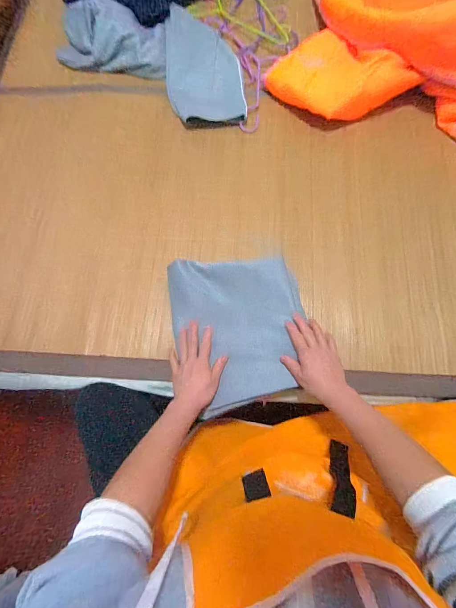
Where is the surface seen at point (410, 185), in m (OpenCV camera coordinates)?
(0.419, -0.271, 0.677)

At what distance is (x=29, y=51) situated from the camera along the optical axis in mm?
875

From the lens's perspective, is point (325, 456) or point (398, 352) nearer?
point (325, 456)

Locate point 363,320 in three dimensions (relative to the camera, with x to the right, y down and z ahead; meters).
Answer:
(0.275, 0.033, 0.609)

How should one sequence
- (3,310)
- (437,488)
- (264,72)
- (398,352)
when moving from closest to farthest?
(437,488), (398,352), (3,310), (264,72)

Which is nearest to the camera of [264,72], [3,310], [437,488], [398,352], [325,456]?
[437,488]

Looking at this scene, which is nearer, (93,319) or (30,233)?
(93,319)

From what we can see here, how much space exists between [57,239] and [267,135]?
55.4 cm

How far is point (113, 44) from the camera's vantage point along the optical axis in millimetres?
795

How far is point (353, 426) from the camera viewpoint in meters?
0.451

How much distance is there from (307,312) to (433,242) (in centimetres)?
31.6

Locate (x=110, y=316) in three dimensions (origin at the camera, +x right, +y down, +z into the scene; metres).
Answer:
(-0.241, 0.027, 0.640)

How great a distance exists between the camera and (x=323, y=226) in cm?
66.6

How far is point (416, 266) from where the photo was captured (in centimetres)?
62.4

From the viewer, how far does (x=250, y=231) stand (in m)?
0.682

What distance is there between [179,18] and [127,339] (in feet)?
2.779

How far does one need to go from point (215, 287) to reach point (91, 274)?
0.886ft

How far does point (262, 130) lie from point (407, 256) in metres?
0.461

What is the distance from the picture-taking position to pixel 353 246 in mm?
647

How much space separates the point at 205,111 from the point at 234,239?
13.81 inches

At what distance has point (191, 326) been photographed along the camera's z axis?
604 millimetres

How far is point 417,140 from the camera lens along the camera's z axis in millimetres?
703

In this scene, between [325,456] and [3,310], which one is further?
[3,310]
